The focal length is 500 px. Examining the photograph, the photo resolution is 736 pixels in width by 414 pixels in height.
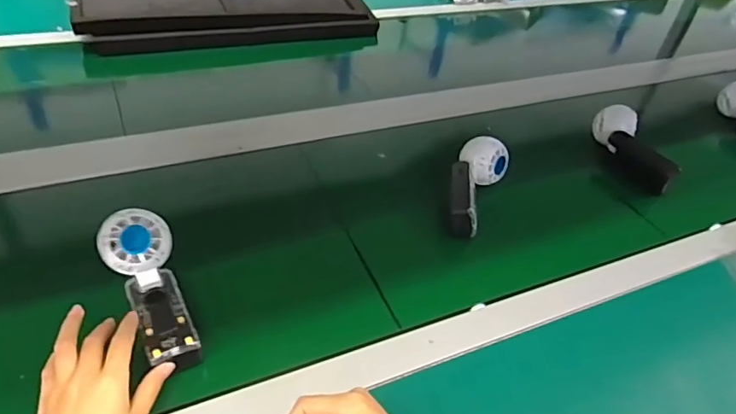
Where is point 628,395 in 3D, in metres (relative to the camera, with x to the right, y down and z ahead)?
(0.242, 0.176, 0.460)

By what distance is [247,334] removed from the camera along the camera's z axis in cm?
50.6

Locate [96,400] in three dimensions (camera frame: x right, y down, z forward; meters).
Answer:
(-0.205, 0.146, 0.363)

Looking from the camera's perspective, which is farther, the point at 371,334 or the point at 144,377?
the point at 371,334

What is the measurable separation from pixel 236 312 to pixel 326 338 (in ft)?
0.33

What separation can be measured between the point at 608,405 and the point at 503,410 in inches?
3.71

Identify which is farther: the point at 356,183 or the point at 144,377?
the point at 356,183

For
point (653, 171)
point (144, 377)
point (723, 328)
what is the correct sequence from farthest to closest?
point (653, 171) → point (723, 328) → point (144, 377)

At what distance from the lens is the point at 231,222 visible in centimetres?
76.6

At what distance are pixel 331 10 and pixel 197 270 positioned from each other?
697 millimetres

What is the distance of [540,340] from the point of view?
0.49 metres

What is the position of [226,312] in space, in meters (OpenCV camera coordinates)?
(-0.150, 0.113, 0.518)

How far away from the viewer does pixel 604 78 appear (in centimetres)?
145.6

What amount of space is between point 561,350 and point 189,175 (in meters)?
0.55

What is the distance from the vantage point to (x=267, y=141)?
0.72 m

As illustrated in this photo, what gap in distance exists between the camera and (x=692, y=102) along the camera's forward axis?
1.03 metres

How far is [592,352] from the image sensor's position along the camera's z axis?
0.49m

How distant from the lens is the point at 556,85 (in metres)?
1.57

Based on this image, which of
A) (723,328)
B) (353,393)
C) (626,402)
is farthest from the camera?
(723,328)

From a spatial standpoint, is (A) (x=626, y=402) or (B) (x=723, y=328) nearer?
(A) (x=626, y=402)

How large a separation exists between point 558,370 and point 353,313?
210 mm

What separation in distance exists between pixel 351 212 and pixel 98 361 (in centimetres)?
43.4

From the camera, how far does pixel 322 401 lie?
1.178ft
